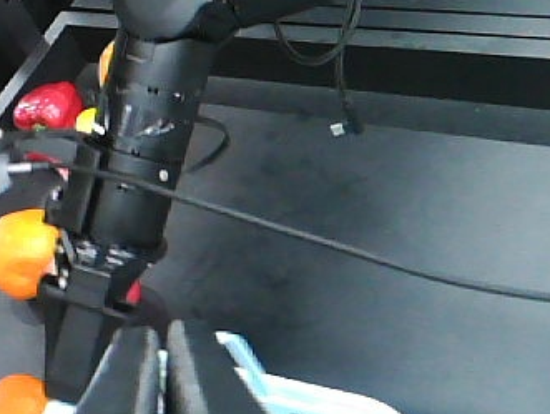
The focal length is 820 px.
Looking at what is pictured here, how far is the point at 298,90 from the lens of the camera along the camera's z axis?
91.9 centimetres

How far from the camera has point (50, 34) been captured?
3.356 feet

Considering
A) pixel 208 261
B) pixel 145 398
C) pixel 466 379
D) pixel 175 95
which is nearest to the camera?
pixel 145 398

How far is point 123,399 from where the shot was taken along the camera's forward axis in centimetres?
9.3

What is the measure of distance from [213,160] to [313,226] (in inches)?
6.15

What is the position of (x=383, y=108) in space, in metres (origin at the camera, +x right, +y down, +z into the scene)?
(0.109, -0.101, 0.869)

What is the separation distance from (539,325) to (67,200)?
39.0 centimetres

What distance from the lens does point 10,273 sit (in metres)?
0.81

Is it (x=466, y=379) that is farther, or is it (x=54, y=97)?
(x=54, y=97)

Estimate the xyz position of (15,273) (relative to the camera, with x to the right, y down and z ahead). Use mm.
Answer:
(-262, 68, 811)

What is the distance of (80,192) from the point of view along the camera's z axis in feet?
1.56

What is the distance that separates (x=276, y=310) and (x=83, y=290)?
0.905ft

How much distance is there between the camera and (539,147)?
791 millimetres

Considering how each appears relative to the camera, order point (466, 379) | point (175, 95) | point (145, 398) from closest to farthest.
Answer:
point (145, 398), point (175, 95), point (466, 379)

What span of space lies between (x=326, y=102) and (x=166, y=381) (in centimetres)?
82.2

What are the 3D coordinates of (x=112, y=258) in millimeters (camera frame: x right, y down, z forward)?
(-98, 31, 489)

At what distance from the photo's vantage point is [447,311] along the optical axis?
27.75 inches

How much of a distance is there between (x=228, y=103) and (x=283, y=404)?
0.47 meters

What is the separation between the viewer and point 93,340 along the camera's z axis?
50.5 centimetres

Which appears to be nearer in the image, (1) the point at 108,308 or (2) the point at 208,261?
(1) the point at 108,308

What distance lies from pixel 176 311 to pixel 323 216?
171mm

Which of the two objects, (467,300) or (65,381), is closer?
(65,381)

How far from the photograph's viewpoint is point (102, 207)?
475mm
